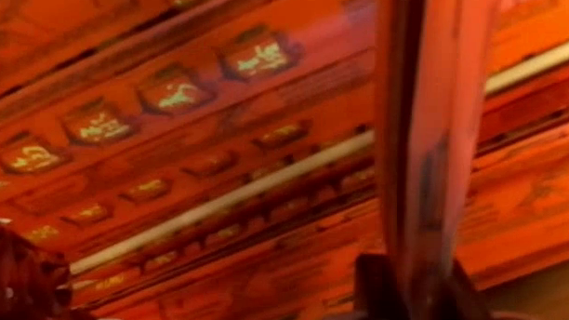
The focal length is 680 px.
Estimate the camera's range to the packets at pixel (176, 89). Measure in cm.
19.3
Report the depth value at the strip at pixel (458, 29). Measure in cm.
12.0
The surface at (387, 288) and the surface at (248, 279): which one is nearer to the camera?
surface at (387, 288)
